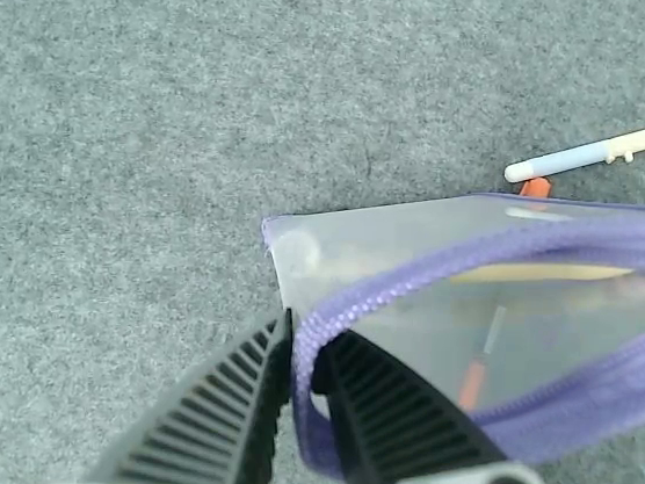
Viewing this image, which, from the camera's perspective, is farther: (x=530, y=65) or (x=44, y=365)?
(x=530, y=65)

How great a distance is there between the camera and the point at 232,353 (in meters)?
0.114

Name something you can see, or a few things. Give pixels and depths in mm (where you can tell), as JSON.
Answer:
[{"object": "purple zipper", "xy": [570, 247]}, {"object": "orange-tipped pen", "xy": [479, 369], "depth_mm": 281}]

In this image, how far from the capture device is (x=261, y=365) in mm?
111

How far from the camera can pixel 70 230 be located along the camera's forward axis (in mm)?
303

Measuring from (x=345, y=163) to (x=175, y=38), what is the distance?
0.129 m

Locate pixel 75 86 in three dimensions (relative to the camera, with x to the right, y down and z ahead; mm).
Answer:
(-146, -92, 317)

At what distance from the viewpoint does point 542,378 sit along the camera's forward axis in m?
0.273

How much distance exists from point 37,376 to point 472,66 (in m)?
0.310

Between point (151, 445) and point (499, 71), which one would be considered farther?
point (499, 71)

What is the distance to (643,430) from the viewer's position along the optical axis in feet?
0.951

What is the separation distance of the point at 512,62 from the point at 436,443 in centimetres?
29.7

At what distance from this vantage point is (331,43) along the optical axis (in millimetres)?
325

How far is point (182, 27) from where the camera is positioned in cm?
32.4

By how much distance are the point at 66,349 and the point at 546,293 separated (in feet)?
0.863

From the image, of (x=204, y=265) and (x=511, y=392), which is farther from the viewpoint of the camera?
(x=204, y=265)

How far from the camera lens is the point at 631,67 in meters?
0.328

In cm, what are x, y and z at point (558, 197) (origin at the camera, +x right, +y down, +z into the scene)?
(14.2, -2.6, 31.2)
